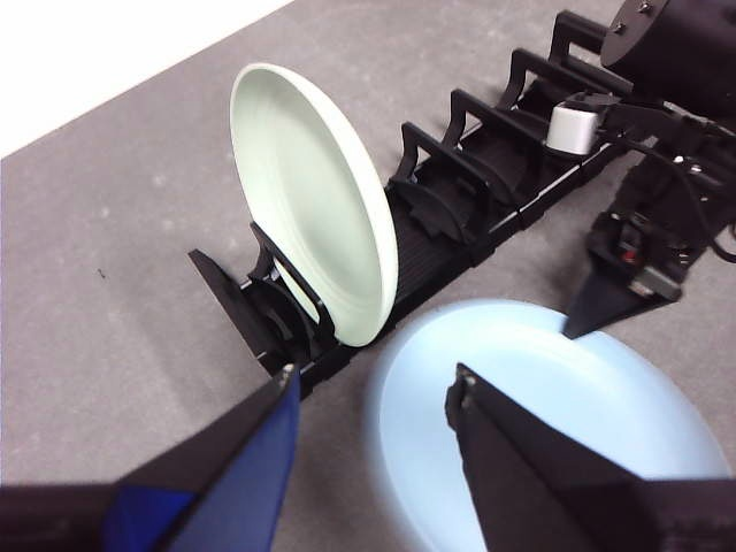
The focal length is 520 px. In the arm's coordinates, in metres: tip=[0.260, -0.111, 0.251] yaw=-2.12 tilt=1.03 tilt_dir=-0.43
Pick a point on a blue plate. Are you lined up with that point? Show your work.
Blue plate: pixel (541, 401)
Spot straight below the gripper: (452, 543)
Error right in the image: about 0.066 m
Error up in the image: about 0.088 m
Image right, in the arm's axes = (cos(yaw), sin(yaw)) = (cos(-2.12), sin(-2.12)) = (-0.522, -0.853)
Image up, in the arm's axes = (-sin(yaw), cos(yaw)) = (0.853, -0.522)
Move = error right * image right + error up * image up = 0.066 * (-0.522, -0.853) + 0.088 * (0.853, -0.522) = (0.041, -0.102) m
New position = tip + move = (0.260, -0.111) + (0.041, -0.102) = (0.301, -0.213) m
Length of the move = sqrt(0.041^2 + (-0.102)^2) = 0.110 m
Lined up (within 0.02 m)? 0.110 >= 0.02, so no
